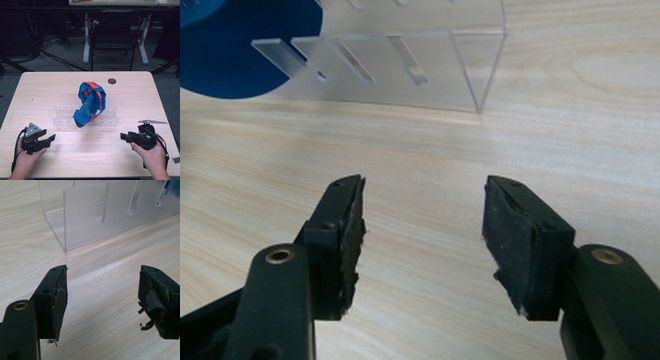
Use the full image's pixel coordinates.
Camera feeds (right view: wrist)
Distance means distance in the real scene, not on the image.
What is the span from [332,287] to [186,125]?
0.346 meters

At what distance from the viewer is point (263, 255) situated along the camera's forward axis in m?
0.068

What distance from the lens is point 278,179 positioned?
24.5 centimetres

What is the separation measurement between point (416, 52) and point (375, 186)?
87mm

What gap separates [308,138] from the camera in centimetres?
24.9

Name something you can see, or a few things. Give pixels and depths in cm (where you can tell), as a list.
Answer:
- blue band (219, 60)
- rack (431, 68): 17.1 cm

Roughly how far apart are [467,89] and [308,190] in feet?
0.428

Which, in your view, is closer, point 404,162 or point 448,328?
point 448,328

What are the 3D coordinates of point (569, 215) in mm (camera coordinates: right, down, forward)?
(73, 17, 165)

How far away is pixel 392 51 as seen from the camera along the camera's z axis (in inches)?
6.59

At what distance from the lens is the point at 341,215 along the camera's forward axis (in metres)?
0.078

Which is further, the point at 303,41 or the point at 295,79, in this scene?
the point at 295,79

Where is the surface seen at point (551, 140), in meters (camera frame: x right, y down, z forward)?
(0.071, -0.022, 0.182)

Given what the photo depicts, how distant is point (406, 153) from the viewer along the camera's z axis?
21.1 cm

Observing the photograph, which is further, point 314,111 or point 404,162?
point 314,111

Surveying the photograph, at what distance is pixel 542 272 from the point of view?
0.250ft

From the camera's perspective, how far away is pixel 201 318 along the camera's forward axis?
0.060 m

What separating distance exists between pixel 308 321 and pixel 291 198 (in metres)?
0.196
